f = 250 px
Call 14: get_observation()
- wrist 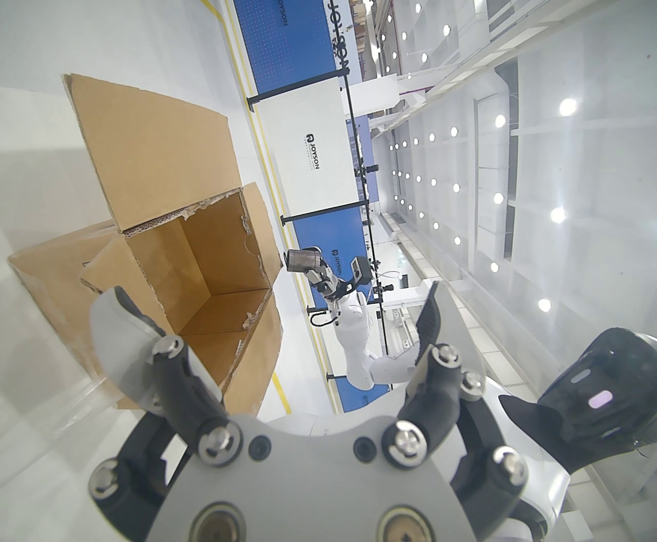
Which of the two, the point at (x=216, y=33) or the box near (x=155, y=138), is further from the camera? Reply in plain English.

It would be the point at (x=216, y=33).

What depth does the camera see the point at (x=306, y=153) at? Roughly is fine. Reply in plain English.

I'd say 288 cm.

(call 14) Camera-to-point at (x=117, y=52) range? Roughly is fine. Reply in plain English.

Roughly 107 cm.

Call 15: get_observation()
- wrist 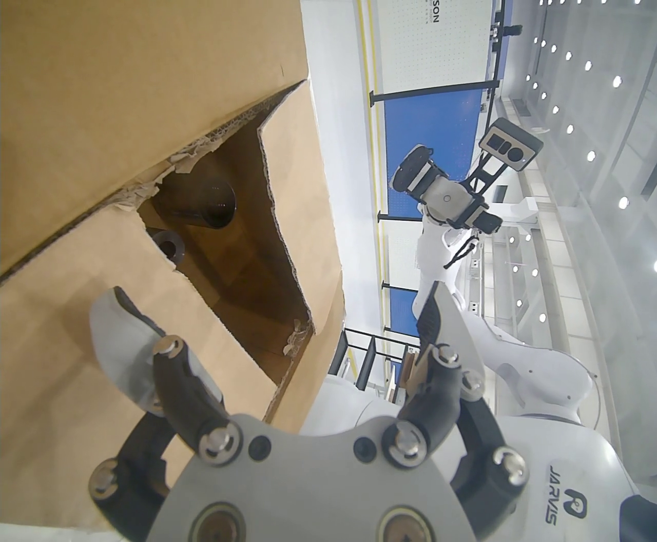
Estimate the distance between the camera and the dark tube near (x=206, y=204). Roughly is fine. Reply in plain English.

Approximately 23 cm.

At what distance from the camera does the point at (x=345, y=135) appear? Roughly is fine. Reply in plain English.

It's about 222 cm away.

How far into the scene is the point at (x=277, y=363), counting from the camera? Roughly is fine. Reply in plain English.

Looks like 28 cm.

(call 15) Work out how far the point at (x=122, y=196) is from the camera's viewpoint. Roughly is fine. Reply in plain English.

Looks like 9 cm.

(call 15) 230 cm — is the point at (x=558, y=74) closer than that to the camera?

No

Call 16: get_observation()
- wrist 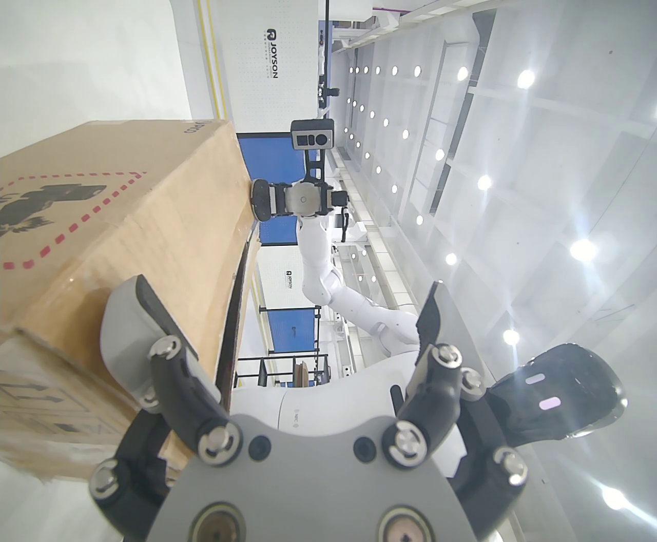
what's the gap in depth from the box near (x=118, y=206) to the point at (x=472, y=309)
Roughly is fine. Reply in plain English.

Around 480 cm, I think.

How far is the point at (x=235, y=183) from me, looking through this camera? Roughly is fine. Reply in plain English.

Approximately 28 cm.

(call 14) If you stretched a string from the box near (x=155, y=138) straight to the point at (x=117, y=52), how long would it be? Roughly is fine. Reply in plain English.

It comes to 149 cm.

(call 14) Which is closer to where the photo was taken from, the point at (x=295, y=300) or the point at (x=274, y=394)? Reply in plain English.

Should be the point at (x=274, y=394).

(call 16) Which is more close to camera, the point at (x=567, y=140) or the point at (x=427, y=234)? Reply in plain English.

The closer one is the point at (x=567, y=140).

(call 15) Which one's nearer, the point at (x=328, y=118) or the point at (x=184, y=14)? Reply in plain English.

Closer: the point at (x=184, y=14)

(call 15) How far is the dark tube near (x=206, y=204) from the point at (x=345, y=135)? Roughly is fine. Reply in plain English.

The distance is about 236 cm.

